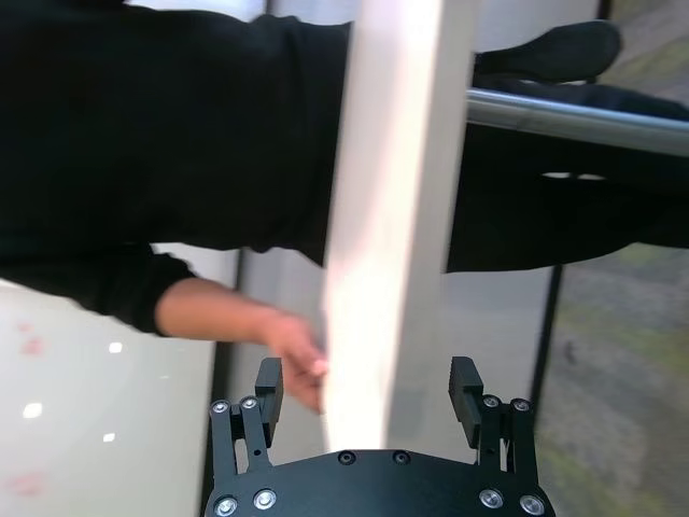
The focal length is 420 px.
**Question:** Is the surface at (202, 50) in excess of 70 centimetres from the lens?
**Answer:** No.

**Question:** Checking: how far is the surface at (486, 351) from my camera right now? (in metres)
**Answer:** 1.342 metres.

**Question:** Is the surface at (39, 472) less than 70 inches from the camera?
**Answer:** Yes.

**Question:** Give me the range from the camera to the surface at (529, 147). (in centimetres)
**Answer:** 55.4 centimetres.

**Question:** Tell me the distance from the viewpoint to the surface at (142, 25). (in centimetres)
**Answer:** 46.1 centimetres.

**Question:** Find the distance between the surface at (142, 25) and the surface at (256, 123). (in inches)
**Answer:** 6.2 inches.

